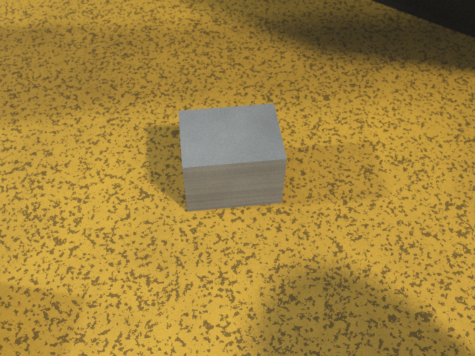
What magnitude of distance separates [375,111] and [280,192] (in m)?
0.084

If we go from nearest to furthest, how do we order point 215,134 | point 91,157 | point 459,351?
point 459,351
point 215,134
point 91,157

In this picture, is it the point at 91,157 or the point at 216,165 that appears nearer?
the point at 216,165

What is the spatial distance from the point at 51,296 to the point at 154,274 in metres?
0.043

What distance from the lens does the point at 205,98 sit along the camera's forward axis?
0.303 m

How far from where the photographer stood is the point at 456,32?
1.122ft

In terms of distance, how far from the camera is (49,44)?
0.332 metres

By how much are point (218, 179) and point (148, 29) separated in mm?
149

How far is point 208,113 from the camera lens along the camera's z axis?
0.250m

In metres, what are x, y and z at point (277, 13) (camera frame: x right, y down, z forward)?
(0.026, -0.108, 0.354)

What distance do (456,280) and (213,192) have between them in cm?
11.2

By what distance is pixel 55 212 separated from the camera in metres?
0.253

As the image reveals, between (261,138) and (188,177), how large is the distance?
0.037 m

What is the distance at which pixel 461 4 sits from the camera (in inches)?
12.24

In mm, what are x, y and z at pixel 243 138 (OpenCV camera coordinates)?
(3, -18, 240)

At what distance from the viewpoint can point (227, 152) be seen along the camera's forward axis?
23.5 cm

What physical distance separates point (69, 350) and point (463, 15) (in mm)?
282

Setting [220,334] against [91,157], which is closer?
[220,334]

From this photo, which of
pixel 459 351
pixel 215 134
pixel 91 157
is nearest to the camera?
pixel 459 351

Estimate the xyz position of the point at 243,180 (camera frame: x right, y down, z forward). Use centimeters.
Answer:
(0.2, 0.1, 24.0)

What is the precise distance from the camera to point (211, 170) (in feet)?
0.763

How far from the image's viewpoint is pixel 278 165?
0.235 m
